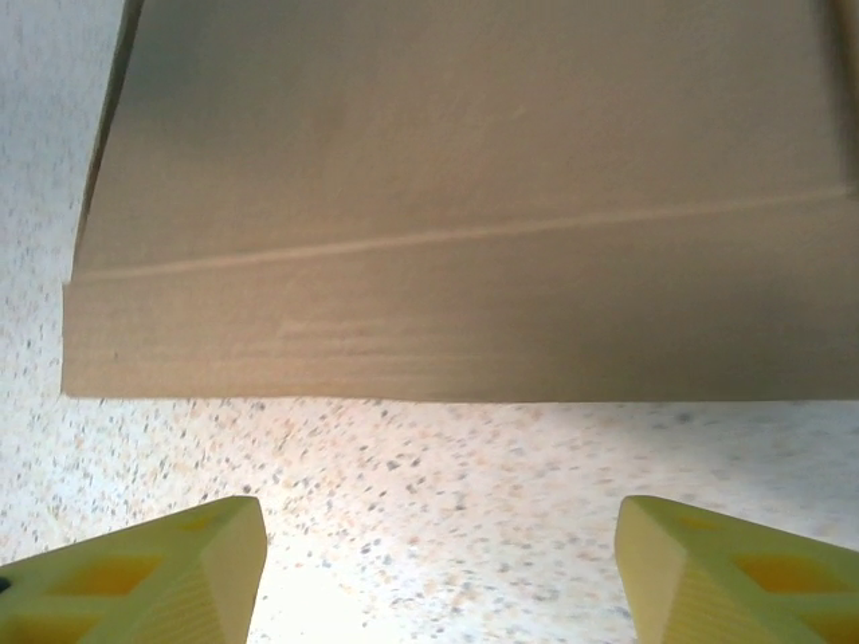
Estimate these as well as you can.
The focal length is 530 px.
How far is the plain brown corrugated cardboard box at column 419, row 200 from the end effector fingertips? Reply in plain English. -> Straight-line range from the fingertips to the plain brown corrugated cardboard box: 108 mm.
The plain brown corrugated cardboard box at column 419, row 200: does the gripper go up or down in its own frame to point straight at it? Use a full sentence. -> To aim directly at the plain brown corrugated cardboard box at column 419, row 200, the end effector must shift, in its own frame, up.
